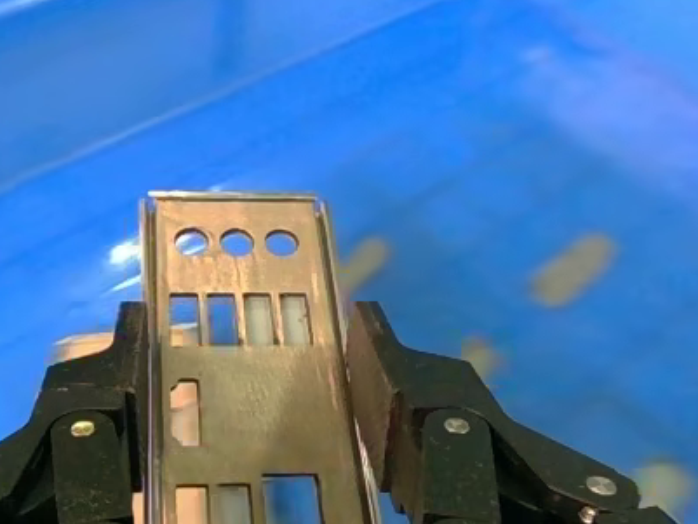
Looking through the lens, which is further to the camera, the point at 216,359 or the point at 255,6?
the point at 255,6

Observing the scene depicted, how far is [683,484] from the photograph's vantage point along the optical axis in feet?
0.808

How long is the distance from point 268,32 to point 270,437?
0.720 feet

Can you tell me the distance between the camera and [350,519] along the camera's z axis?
0.488 ft

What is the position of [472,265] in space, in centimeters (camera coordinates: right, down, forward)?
(4.3, 0.2, 29.1)

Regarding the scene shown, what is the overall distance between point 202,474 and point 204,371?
0.077 ft

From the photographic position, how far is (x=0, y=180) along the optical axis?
26.4cm

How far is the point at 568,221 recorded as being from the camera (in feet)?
1.040

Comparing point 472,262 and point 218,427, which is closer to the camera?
point 218,427

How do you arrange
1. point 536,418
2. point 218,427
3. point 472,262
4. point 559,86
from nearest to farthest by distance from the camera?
point 218,427 < point 536,418 < point 472,262 < point 559,86

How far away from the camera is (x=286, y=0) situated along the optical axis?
0.326 meters

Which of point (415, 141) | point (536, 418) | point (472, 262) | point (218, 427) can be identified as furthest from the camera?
point (415, 141)

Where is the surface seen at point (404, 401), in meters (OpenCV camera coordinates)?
(0.009, 0.023, 0.130)

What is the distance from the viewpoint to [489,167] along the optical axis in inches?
12.99

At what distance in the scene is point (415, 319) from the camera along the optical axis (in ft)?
0.878

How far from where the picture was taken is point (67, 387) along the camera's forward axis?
0.403 feet

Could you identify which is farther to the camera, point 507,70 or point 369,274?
point 507,70

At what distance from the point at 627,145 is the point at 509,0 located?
0.113 meters

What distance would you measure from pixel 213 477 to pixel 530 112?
0.260 m

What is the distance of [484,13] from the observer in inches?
16.14

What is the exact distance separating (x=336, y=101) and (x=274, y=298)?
181 millimetres

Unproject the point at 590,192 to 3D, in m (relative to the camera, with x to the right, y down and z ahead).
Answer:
(0.094, -0.027, 0.332)
